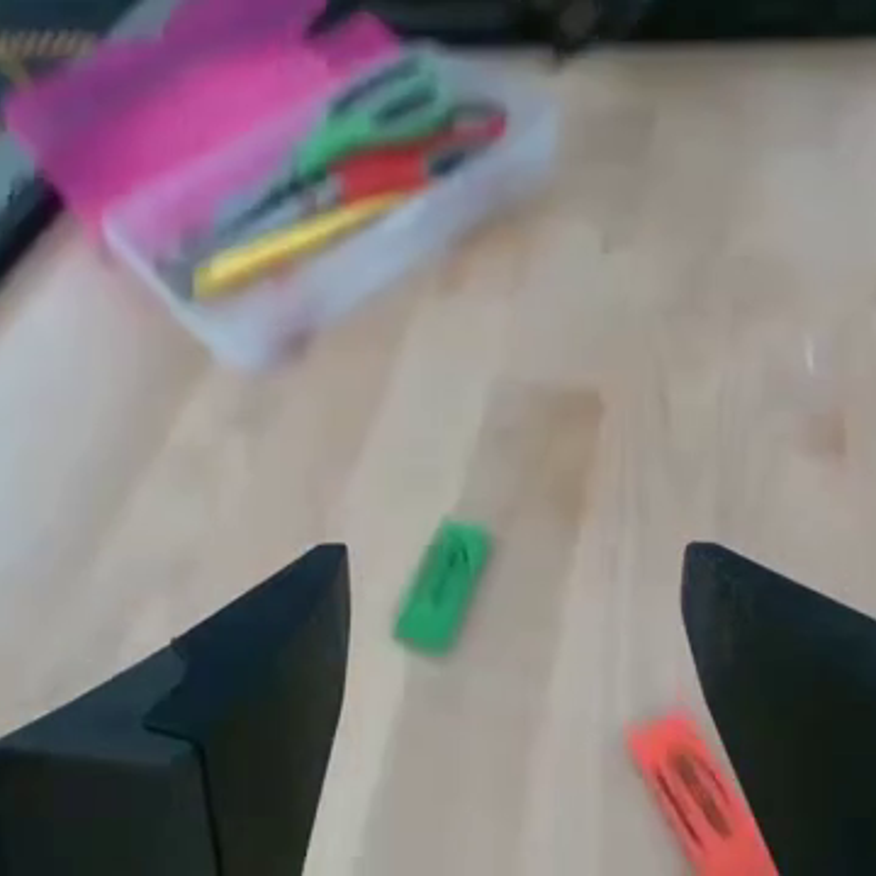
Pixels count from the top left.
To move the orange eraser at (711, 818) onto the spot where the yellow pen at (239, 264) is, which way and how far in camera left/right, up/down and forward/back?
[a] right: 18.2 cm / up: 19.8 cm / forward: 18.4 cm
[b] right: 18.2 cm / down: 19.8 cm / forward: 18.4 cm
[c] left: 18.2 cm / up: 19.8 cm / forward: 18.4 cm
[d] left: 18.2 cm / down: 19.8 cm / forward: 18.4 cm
[c]

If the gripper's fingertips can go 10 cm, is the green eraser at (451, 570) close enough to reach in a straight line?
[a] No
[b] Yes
[a]

